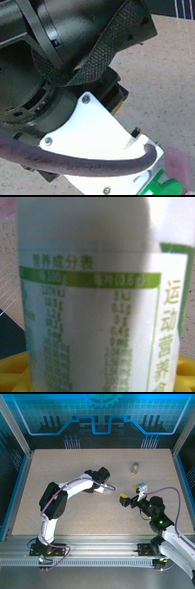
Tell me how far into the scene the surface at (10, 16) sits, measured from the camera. Roughly 199 mm.
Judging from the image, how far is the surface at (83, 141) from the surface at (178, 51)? Roughly 398 mm.
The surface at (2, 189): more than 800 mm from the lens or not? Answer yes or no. No.
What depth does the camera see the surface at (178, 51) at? 630 mm or so.
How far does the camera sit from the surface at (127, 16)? I'd say 197 mm.
